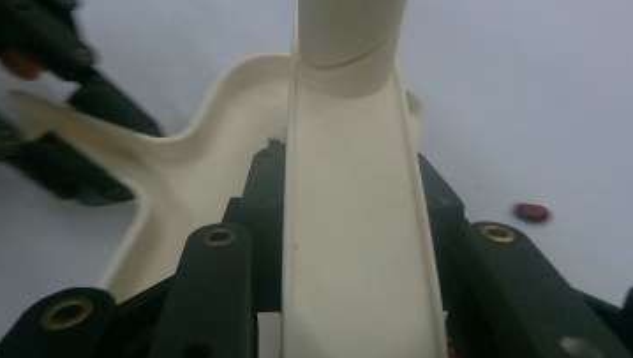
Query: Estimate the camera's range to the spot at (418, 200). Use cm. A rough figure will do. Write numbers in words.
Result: eight centimetres
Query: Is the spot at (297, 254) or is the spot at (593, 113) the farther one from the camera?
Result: the spot at (593, 113)
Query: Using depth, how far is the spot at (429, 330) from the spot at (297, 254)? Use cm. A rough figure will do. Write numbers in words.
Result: three centimetres
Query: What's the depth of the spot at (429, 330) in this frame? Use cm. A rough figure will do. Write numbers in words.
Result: seven centimetres
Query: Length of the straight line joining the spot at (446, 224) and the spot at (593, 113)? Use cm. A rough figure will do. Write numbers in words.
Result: twenty centimetres
